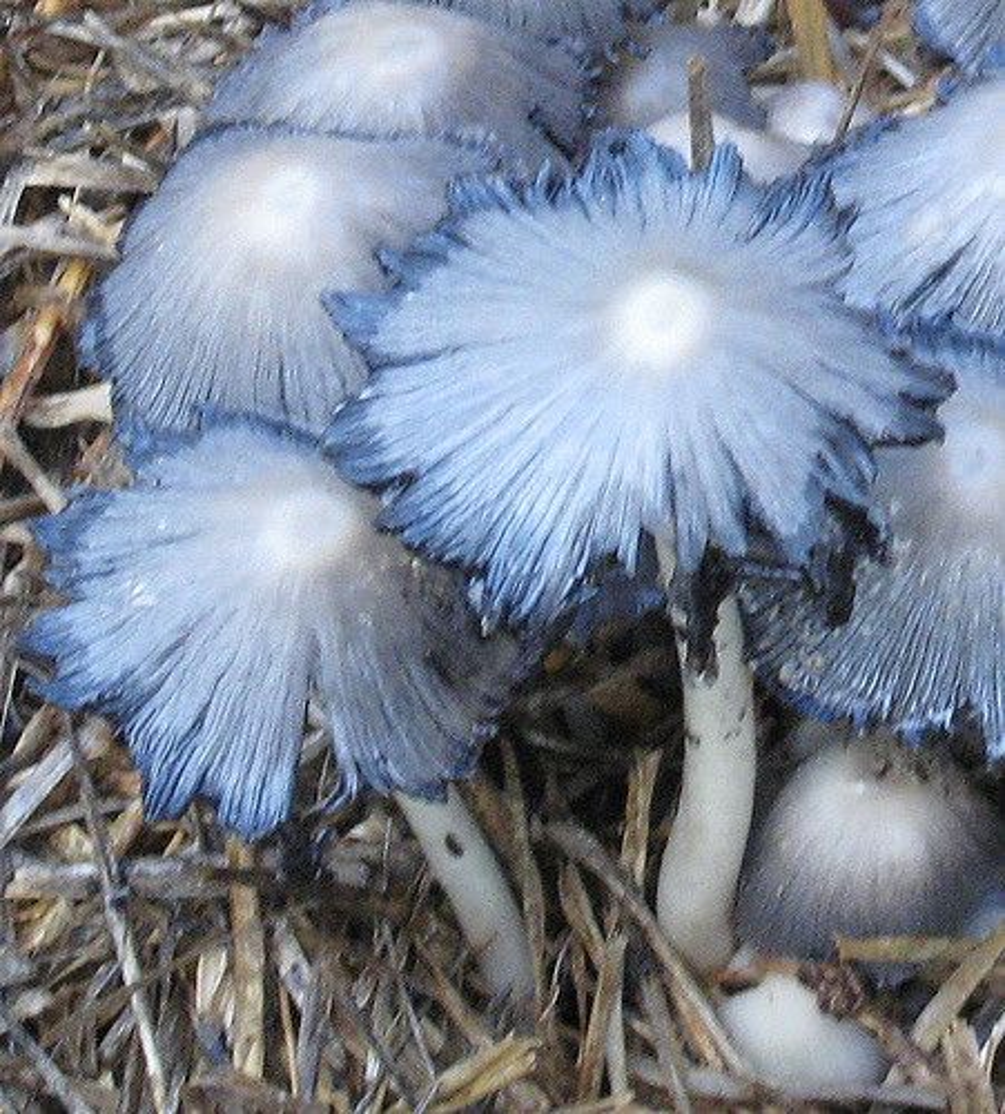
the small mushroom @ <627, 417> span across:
60 mm.
